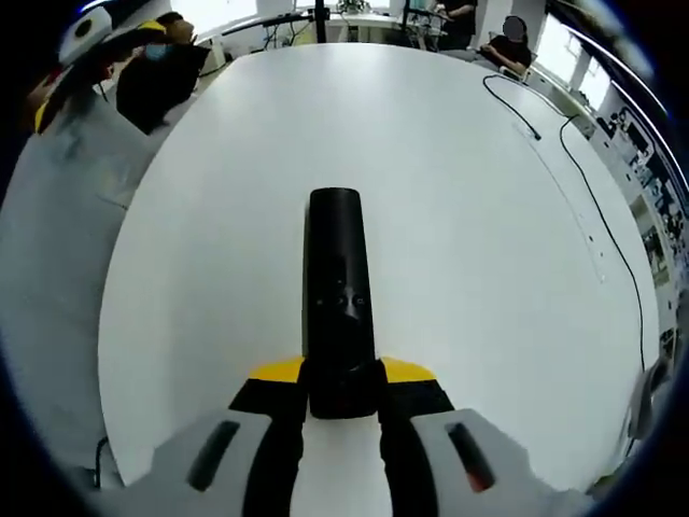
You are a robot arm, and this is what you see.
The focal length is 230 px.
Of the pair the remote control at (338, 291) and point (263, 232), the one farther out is point (263, 232).
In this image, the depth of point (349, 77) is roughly 29 cm.
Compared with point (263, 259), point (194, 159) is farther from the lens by 6 cm.
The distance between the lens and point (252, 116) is 24 cm.
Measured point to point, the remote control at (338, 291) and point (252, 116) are 26 cm apart.
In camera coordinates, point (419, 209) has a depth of 17 cm.
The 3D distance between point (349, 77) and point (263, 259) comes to 34 cm.
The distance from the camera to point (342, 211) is 15 cm.
